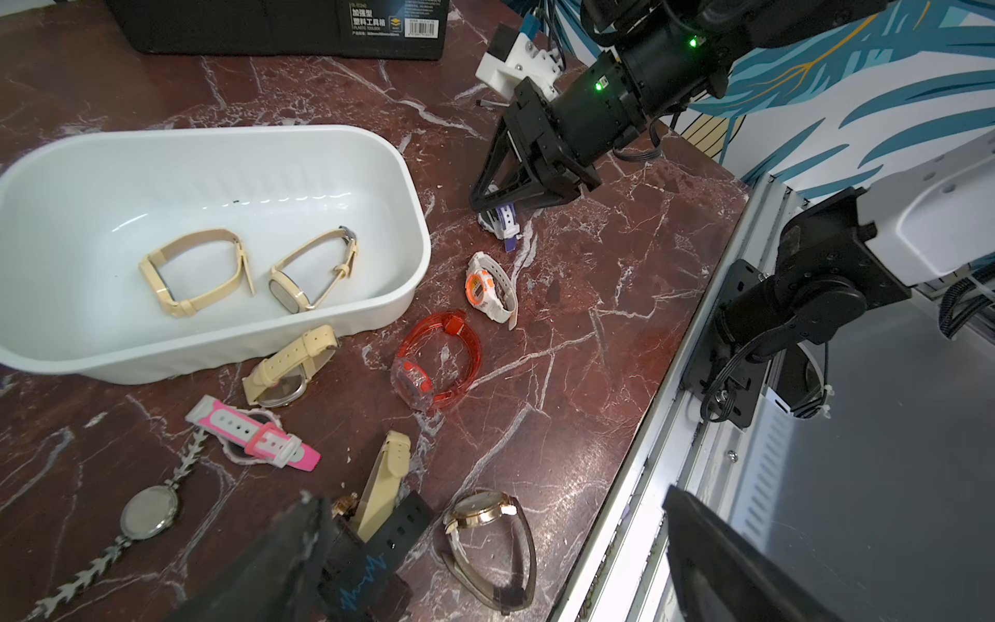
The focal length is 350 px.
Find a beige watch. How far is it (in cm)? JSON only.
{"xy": [289, 370], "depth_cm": 23.3}
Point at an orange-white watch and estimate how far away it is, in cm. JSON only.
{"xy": [488, 288], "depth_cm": 30.3}
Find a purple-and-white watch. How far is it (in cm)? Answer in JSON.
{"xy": [504, 224], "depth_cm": 35.0}
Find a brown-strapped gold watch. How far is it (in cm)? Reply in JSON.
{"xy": [490, 538], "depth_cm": 25.0}
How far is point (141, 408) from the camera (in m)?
0.233
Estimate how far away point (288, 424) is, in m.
0.249
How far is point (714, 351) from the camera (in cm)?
36.1
